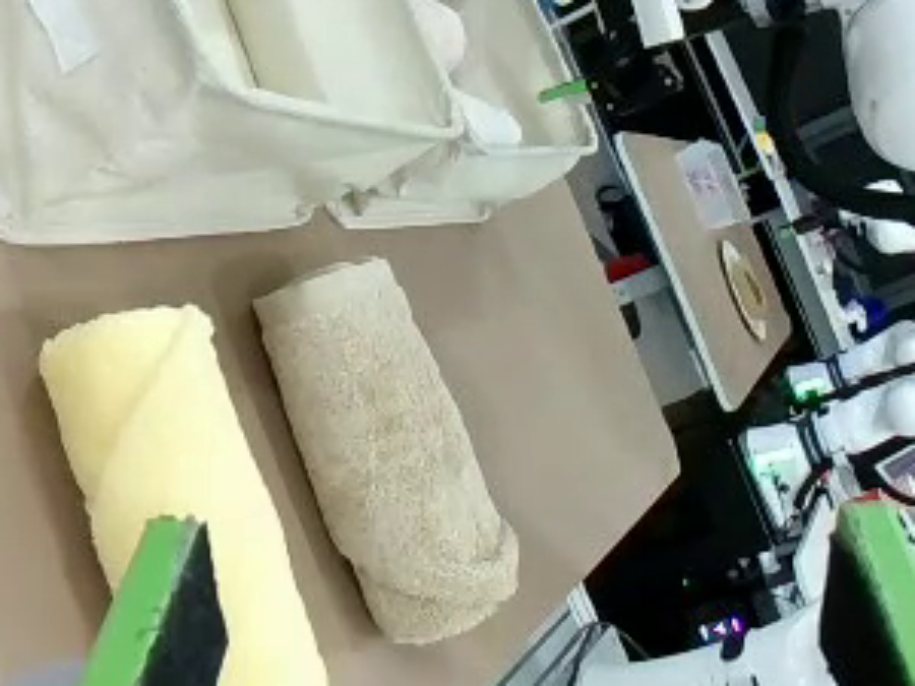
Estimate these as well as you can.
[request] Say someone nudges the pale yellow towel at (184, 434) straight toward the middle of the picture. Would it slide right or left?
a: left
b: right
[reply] b
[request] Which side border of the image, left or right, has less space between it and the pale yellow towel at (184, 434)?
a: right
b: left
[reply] b
